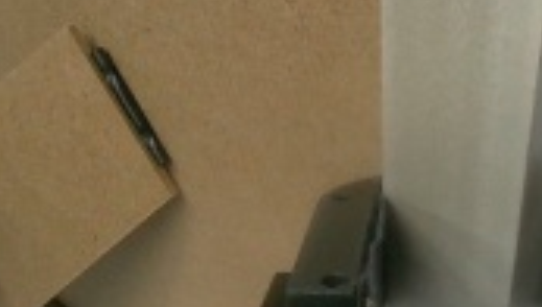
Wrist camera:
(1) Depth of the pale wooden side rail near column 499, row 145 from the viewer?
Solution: 7.8 cm
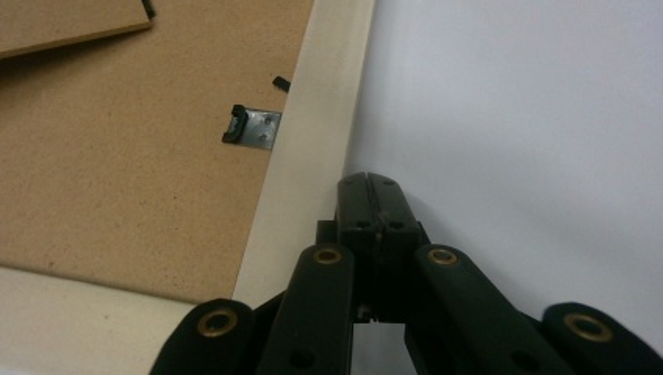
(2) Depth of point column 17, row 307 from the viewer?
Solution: 11.5 cm
